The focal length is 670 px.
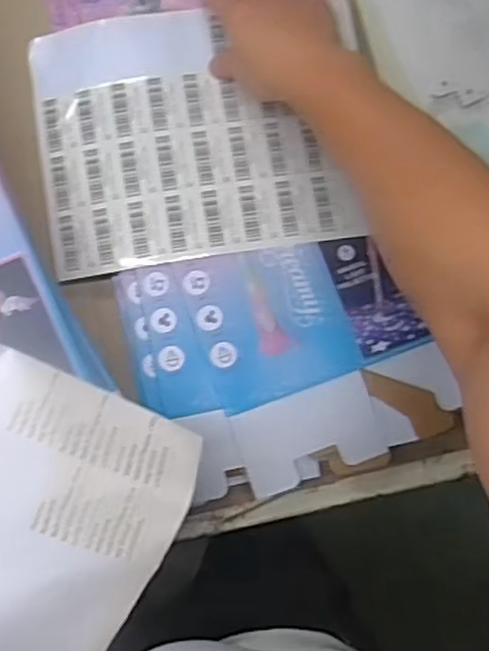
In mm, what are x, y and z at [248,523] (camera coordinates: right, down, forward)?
(-2, 157, 566)

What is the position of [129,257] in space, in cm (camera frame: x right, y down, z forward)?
(-9.4, -5.5, 52.0)

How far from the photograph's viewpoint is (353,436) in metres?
0.545

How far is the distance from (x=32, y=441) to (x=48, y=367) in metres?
0.048

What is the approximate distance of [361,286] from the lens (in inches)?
21.43

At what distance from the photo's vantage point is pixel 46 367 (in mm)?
421

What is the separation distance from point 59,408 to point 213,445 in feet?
0.496

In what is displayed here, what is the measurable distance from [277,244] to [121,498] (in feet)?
0.759

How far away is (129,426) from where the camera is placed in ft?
1.402

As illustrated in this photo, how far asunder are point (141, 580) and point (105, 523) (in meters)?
0.046

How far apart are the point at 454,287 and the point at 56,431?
241mm

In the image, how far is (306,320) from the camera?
53.3 cm

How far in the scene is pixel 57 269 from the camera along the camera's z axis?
20.85 inches

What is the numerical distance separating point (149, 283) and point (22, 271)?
12.1 centimetres

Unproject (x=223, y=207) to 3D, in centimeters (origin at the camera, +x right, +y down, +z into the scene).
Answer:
(-2.0, -9.5, 52.6)

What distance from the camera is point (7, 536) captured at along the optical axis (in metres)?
0.402

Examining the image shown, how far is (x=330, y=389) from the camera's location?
1.772ft

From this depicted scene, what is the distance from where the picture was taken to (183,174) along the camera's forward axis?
52.2 cm
